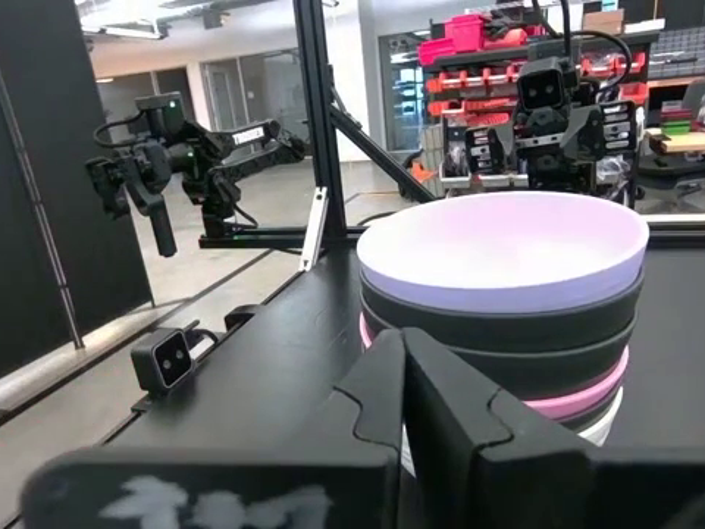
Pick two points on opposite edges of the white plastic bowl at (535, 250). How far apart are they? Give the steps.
Actual size ≈ 13.5 cm
Opposite edges: (357, 252), (644, 252)
Apparent size = 644 - 357 = 287 px
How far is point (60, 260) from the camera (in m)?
2.260
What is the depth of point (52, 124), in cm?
218.1
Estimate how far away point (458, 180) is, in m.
2.463
